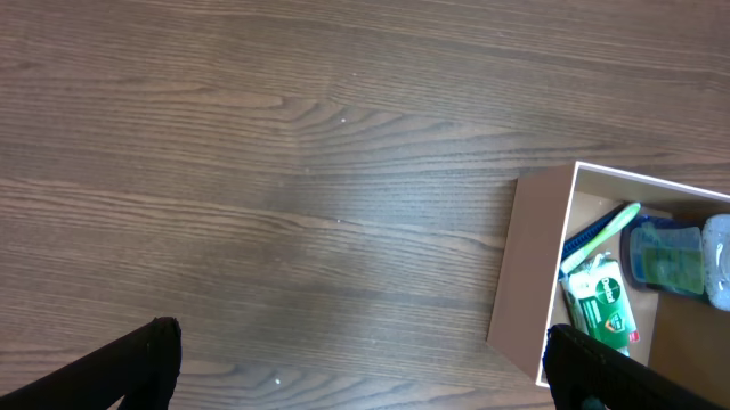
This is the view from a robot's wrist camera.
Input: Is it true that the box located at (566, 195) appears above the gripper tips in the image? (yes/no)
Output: Yes.
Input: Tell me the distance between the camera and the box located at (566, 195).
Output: Looking through the camera, the box is about 31cm away.
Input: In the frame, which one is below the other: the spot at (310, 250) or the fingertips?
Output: In the frame, the fingertips are below the spot at (310, 250).
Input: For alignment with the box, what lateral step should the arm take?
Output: The left-right offset of the box with respect to the end effector is 17cm to the right.
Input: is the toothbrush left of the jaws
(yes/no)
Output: no
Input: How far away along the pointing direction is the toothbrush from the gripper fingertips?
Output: The approach-axis offset between the TCP and the toothbrush is 28cm.
